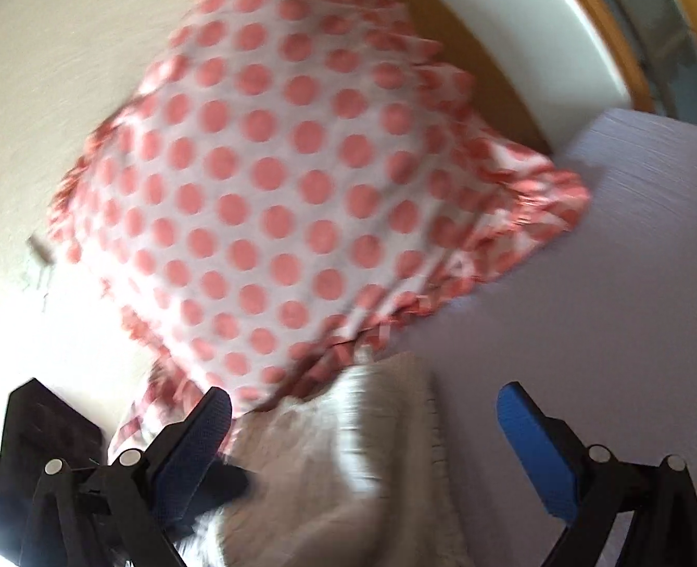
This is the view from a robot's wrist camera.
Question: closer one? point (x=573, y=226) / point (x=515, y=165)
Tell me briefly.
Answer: Looking at point (x=573, y=226) and point (x=515, y=165), what sits nearer the lens is point (x=573, y=226).

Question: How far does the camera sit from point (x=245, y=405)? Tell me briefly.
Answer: From where the picture was taken, point (x=245, y=405) is about 13.4 inches away.

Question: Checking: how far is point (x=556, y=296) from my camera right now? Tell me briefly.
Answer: Along the camera's viewing axis, point (x=556, y=296) is 7.5 inches out.

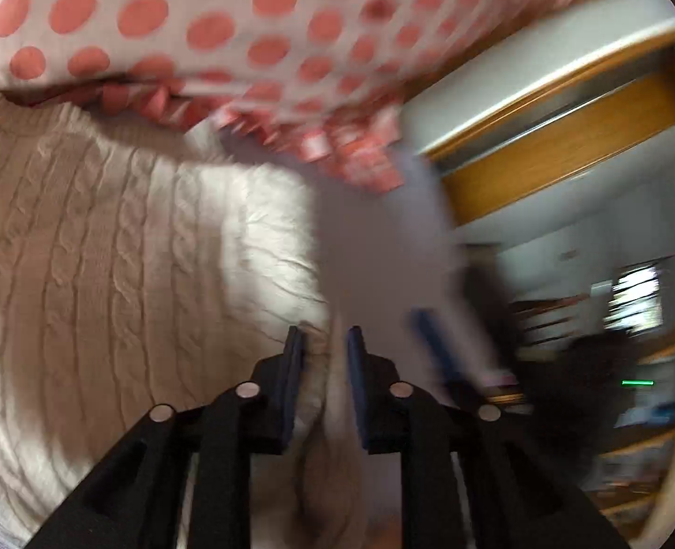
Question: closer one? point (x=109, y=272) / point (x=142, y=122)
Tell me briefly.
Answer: Looking at point (x=109, y=272) and point (x=142, y=122), what sits nearer the lens is point (x=109, y=272).

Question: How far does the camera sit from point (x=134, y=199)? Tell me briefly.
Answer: From where the picture was taken, point (x=134, y=199) is about 5.1 inches away.

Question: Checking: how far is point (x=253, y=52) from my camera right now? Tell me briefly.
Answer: Along the camera's viewing axis, point (x=253, y=52) is 5.6 inches out.

